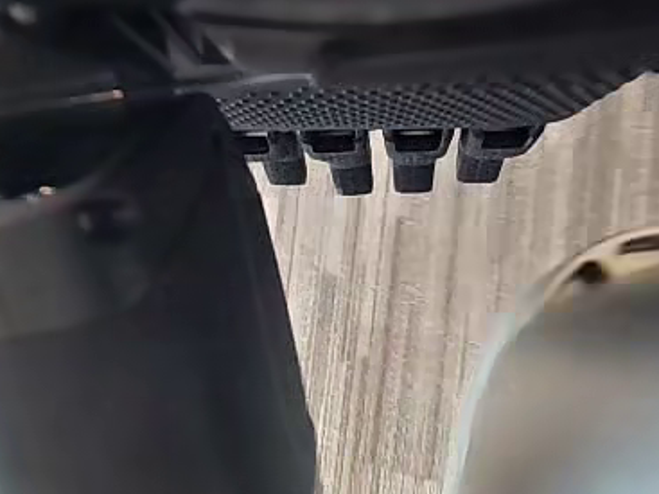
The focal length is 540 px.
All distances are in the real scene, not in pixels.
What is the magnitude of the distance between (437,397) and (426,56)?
60.1 cm

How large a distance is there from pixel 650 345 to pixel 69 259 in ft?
0.408

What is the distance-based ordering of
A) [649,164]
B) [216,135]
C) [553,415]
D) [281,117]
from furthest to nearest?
[649,164], [553,415], [281,117], [216,135]

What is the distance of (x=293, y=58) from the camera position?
6.8 centimetres

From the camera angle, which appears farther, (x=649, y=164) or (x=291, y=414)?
(x=649, y=164)

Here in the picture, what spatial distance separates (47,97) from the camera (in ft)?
0.179

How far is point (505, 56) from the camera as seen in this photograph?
0.224 ft

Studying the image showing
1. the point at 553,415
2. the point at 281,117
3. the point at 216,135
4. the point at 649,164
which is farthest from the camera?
the point at 649,164

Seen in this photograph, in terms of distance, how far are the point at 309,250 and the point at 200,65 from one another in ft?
2.226

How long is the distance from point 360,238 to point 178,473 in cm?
65.1

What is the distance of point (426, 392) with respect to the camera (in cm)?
62.9

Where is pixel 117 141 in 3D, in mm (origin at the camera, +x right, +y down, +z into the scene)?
(-21, -11, 56)

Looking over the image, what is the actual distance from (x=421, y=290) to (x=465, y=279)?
0.057 meters

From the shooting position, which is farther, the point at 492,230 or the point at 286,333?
the point at 492,230

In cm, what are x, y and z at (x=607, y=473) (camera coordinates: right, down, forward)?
(6.1, 4.9, 11.4)

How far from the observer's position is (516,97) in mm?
82

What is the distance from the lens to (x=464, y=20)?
0.210 ft

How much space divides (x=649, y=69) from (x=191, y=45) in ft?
0.189

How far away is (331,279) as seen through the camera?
28.34 inches

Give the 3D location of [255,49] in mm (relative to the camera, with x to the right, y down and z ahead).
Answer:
(-9, -24, 66)

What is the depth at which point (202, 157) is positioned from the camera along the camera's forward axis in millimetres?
63

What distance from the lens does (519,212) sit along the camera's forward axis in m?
0.608

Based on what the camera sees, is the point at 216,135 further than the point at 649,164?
No
